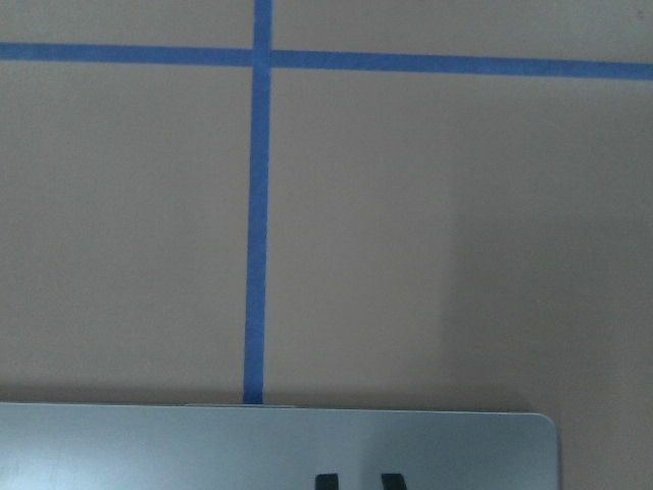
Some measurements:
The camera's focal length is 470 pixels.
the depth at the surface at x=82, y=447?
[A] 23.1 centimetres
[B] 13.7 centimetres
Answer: A
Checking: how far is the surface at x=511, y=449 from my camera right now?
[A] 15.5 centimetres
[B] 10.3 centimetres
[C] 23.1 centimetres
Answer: C
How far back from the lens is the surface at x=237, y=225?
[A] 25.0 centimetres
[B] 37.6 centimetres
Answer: A
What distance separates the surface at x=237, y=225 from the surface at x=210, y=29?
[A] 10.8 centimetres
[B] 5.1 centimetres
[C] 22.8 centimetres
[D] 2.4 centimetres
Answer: A
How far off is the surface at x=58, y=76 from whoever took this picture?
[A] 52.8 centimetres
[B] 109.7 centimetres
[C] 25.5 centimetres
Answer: C
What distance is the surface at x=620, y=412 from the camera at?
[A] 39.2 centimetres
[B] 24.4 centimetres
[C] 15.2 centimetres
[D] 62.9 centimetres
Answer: B
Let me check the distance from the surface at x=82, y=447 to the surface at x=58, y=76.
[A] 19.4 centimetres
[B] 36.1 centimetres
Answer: A
